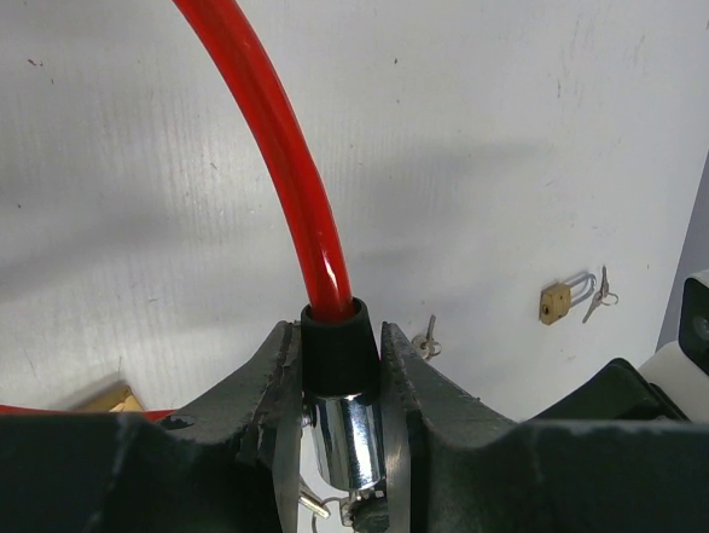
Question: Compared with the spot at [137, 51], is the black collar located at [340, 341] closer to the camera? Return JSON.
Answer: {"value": true}

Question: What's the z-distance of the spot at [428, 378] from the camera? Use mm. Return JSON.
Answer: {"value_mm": 96}

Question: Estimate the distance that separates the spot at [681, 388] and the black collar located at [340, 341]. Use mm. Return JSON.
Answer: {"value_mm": 149}

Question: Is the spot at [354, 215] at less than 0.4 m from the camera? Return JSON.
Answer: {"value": true}

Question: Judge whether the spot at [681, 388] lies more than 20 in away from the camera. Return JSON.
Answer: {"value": false}

